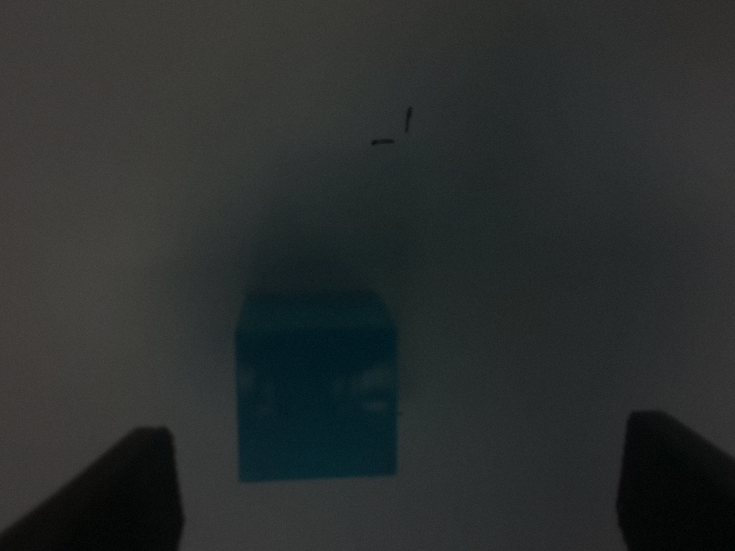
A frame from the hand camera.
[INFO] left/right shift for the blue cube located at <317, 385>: 0.6 inches to the left
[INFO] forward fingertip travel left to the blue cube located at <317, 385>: 1.9 inches
